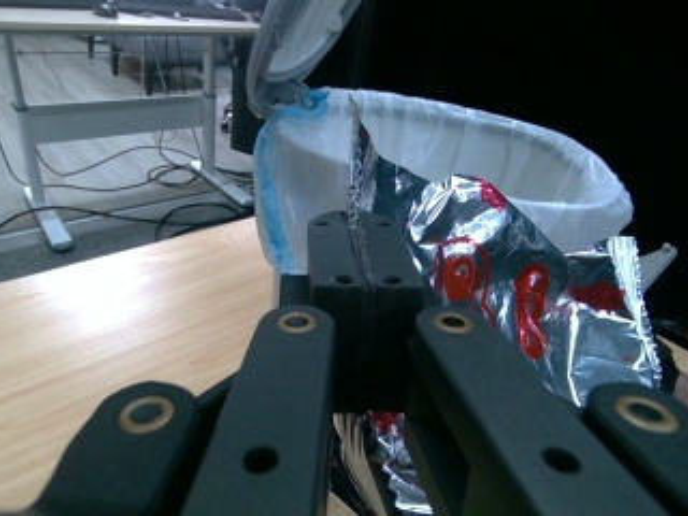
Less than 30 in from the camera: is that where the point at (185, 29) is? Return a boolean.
False
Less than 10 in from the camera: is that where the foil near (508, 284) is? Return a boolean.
True
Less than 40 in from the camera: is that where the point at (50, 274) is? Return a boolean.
True
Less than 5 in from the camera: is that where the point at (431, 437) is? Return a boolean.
True
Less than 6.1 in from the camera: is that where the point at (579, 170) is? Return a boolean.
False
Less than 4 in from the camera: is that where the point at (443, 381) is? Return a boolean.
True
